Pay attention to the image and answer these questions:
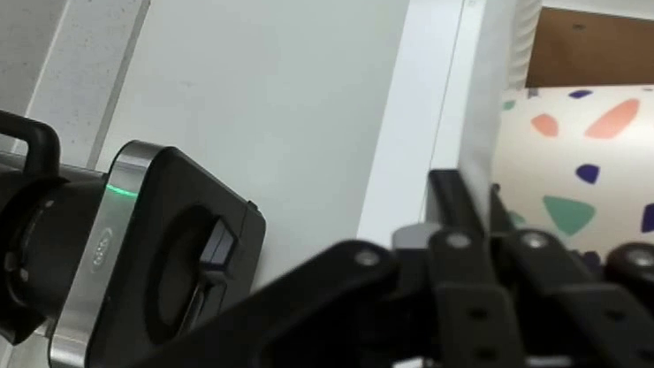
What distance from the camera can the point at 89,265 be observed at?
0.44m

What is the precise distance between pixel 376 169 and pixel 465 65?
7.7 centimetres

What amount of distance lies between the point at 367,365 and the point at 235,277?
1.521ft

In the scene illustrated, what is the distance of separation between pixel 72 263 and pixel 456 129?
29.3 cm

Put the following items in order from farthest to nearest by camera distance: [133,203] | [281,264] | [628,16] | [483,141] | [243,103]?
1. [243,103]
2. [281,264]
3. [133,203]
4. [628,16]
5. [483,141]

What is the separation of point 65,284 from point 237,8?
44.8 cm

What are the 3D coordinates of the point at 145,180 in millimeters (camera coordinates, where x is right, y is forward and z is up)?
(-126, 454, 3)

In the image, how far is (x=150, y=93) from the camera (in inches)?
31.53

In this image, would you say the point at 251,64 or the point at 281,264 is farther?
the point at 251,64

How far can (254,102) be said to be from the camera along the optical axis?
0.77 meters

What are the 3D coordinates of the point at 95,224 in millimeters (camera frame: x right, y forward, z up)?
(-159, 452, -27)

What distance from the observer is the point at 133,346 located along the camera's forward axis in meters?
0.47

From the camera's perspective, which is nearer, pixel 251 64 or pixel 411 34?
pixel 411 34

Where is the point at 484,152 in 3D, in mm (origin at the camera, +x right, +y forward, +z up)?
(38, 155, 8)

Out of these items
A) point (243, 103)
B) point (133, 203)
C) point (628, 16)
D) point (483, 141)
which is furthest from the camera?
point (243, 103)

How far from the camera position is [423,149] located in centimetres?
35.2

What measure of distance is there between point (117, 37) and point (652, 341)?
31.83 inches

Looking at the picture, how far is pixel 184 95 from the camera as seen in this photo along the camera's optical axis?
0.79 m

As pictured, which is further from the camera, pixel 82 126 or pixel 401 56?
pixel 82 126

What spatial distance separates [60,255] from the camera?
18.84 inches

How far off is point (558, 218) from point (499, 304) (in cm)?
7.7

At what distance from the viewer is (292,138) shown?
2.479 ft

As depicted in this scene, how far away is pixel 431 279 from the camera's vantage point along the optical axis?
11.4 cm
